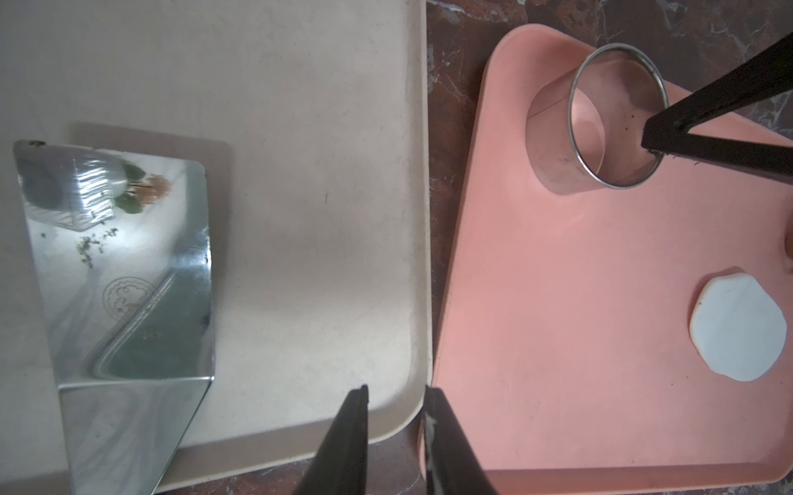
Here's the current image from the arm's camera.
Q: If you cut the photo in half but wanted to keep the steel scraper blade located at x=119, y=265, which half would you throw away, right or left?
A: right
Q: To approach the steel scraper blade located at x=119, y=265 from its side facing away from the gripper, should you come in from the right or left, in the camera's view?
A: left
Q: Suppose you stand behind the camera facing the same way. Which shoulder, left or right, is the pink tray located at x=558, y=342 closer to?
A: right
